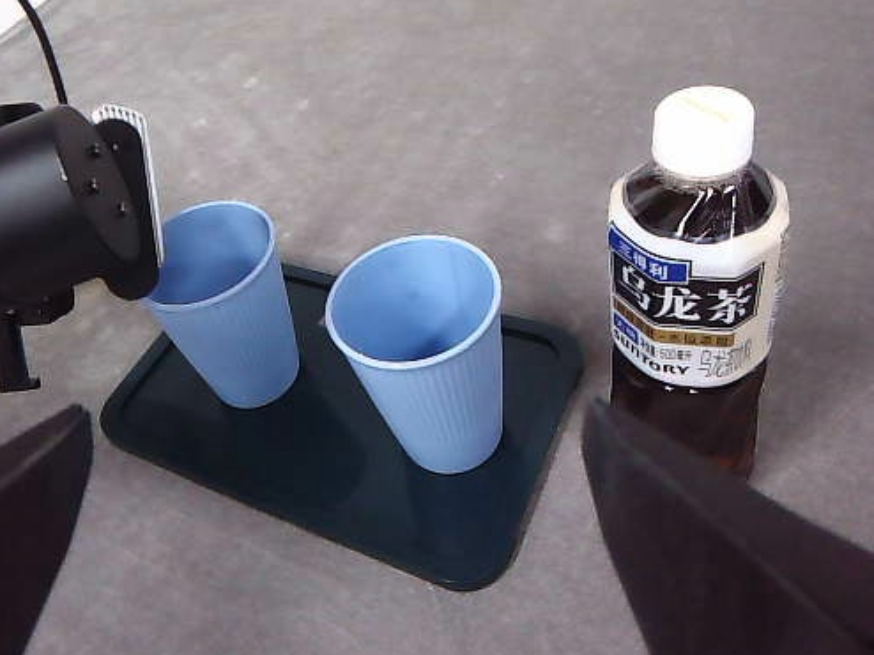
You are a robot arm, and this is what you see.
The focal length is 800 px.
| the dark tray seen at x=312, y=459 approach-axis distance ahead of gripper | 26 centimetres |
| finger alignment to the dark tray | 1 centimetre to the left, then 20 centimetres down |
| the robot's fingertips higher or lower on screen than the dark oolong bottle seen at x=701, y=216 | lower |
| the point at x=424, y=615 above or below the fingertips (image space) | below |
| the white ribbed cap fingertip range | 20 centimetres |
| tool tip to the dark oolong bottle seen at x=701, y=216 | 19 centimetres |
